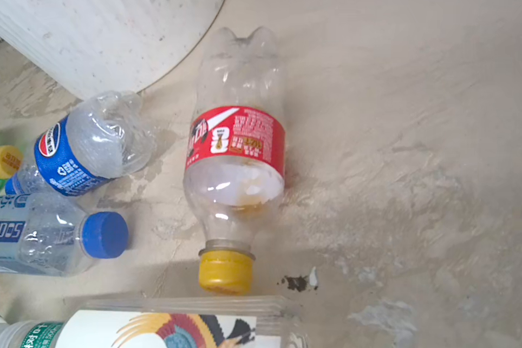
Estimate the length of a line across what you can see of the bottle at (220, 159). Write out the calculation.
True size ≈ 5.5 cm
Edges: (186, 159), (283, 161)
Size in the image = √((283 − 186)² + (161 − 159)²) = 97 px
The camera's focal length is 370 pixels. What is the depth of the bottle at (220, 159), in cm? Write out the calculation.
Distance = focal length × true size / size in the image = 370 × 5.5 / 97 = 21.0 cm
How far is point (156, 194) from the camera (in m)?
0.295
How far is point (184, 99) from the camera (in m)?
0.320
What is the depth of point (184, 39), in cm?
32.6
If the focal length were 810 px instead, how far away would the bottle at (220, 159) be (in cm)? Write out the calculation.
Distance = focal length × true size / size in the image = 810 × 5.5 / 97 = 45.9 cm
